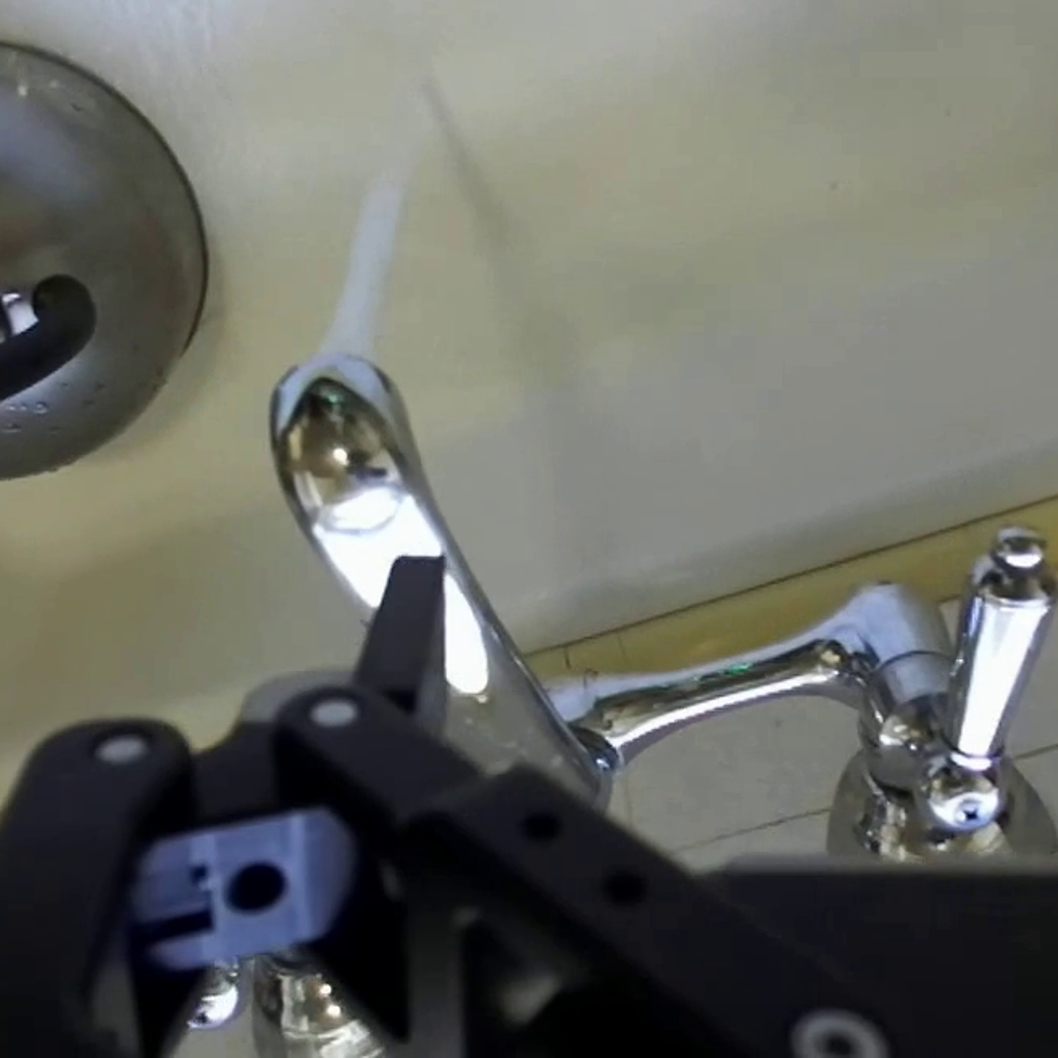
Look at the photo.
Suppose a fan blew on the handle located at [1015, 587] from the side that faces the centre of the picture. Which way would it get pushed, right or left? right
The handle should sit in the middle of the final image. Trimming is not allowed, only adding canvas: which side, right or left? right
